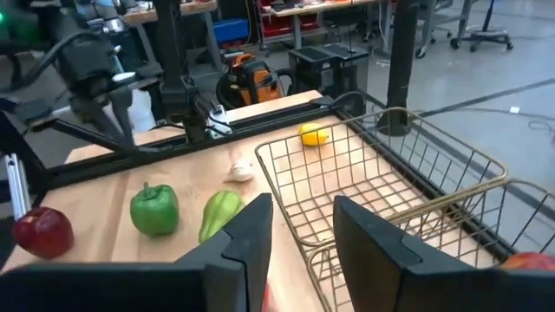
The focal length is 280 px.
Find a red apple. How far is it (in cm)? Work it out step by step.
Pixel: (41, 230)
Edges: (28, 212), (60, 255)
Size in the image = sqrt((60 - 28)**2 + (255 - 212)**2) = 54 px
Physical size ~ 8.5 cm
Distance from the camera = focal length * physical size / size in the image = 280 * 8.5 / 54 = 44.1 cm
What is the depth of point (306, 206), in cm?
50.3
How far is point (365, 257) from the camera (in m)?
0.08
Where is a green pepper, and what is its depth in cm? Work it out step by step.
Pixel: (154, 204)
Edges: (154, 186), (154, 235)
Size in the image = 235 - 186 = 49 px
Physical size ~ 8.0 cm
Distance from the camera = focal length * physical size / size in the image = 280 * 8.0 / 49 = 45.7 cm
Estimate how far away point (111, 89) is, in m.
0.38
